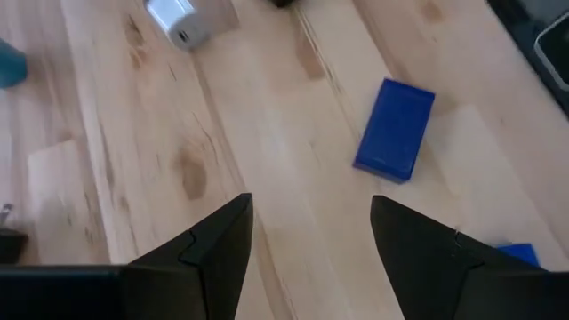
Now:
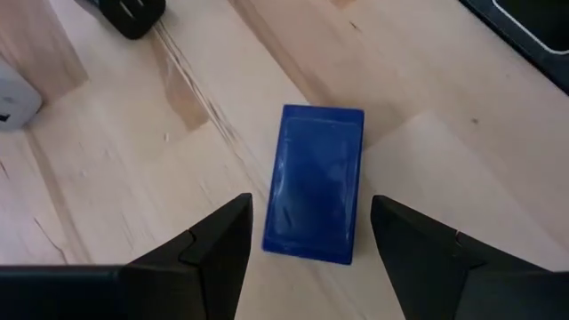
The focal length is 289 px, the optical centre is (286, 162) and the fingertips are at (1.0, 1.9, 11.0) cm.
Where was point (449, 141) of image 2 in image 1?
[483, 128]
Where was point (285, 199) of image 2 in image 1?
[372, 140]
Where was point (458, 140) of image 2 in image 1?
[489, 129]
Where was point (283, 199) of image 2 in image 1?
[371, 140]
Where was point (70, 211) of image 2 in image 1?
[218, 111]
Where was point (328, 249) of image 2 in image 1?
[399, 169]
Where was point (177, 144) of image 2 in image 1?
[299, 87]
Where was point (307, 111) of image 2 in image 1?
[399, 83]
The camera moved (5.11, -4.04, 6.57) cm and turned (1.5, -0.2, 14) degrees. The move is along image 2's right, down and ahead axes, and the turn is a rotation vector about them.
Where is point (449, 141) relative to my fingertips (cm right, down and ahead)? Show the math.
Same point in image 1: (483, 128)
Lens distortion: small
Without the rotation = (483, 128) rotated by (-1.5, 0.2, -14) degrees = (470, 89)
Parallax in y = 89 − 141 = -52 px
Pixels from centre = 89 − 162 = -73 px
Depth = (focal length × move down − pixels from centre × move ahead) ÷ parallax = (289 × (-4.04) − (-73) × 6.57) ÷ (-52) = (-1167.56 − (-479.61)) ÷ (-52) = -687.95 ÷ (-52) = 13.2 cm
Right of the camera = (x − centre x) × depth ÷ focal length = (449 − 286) × 13.2 ÷ 289 = 7.4 cm
Down from the camera = (y − centre y) × depth ÷ focal length = (141 − 162) × 13.2 ÷ 289 = -1.0 cm
Offset = (right, down, depth) − fingertips = (7.4, -1.0, 13.2) − (1.0, 1.9, 11.0) = (6.4, -2.9, 2.2) cm
Is that point where the fingertips would close? no
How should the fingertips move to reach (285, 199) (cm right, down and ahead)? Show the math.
Same point in image 1: (372, 140)
Lens distortion: small
Without the rotation = (372, 140) rotated by (-1.5, 0.2, -14) degrees = (366, 127)
Parallax in x = 366 − 285 = 81 px
Pixels from centre = 366 − 286 = 80 px
Depth = (focal length × move right − pixels from centre × move ahead) ÷ parallax = (289 × 5.11 − 80 × 6.57) ÷ 81 = (1476.79 − 525.6) ÷ 81 = 951.19 ÷ 81 = 11.7 cm
Right of the camera = (x − centre x) × depth ÷ focal length = (285 − 286) × 11.7 ÷ 289 = 0.0 cm
Down from the camera = (y − centre y) × depth ÷ focal length = (199 − 162) × 11.7 ÷ 289 = 1.5 cm
Offset = (right, down, depth) − fingertips = (0.0, 1.5, 11.7) − (1.0, 1.9, 11.0) = (-1.0, -0.4, 0.7) cm
Is that point where the fingertips would close? maybe
